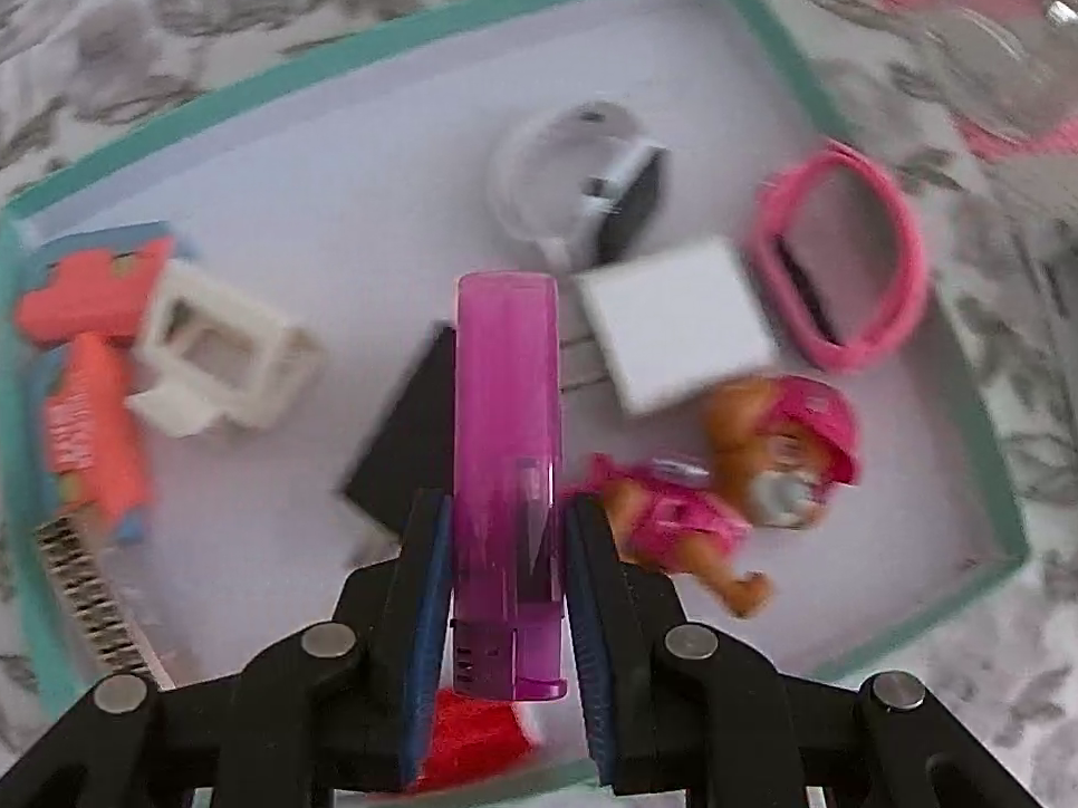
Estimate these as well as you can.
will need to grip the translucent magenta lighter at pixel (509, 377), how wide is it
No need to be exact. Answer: approx. 2 cm
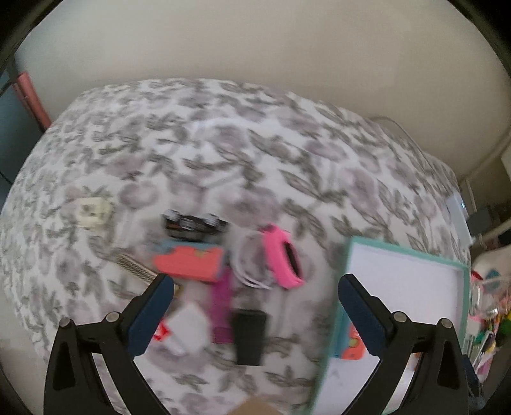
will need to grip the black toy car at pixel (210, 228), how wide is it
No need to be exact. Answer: approx. 3 cm
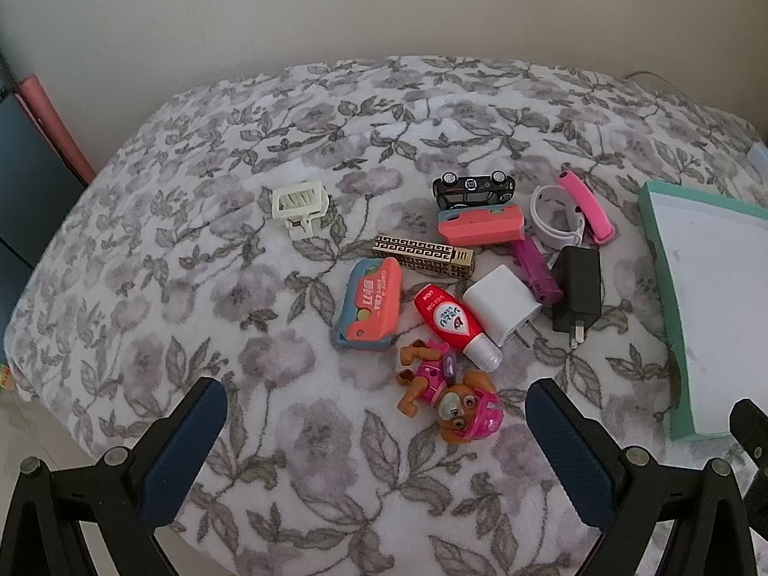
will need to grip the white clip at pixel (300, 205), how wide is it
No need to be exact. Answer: approx. 5 cm
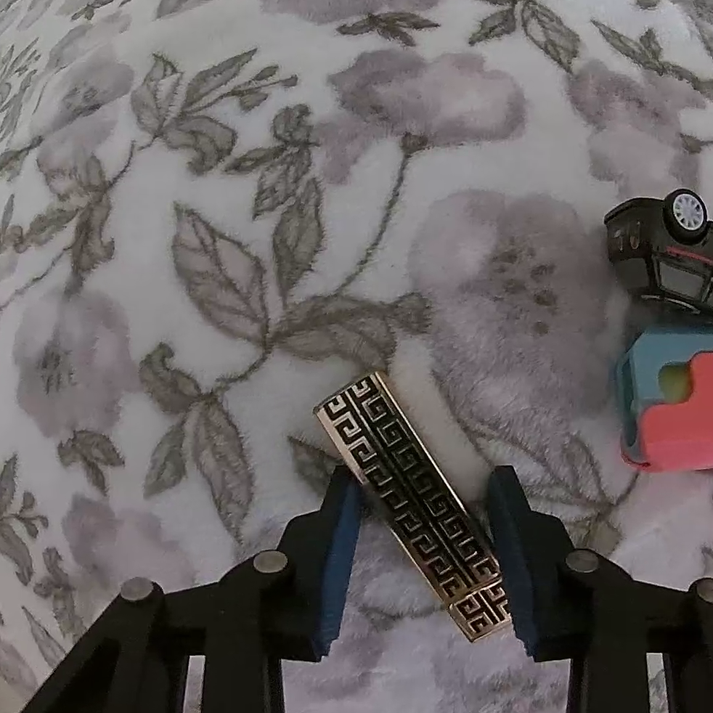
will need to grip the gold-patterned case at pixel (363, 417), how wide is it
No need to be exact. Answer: approx. 2 cm
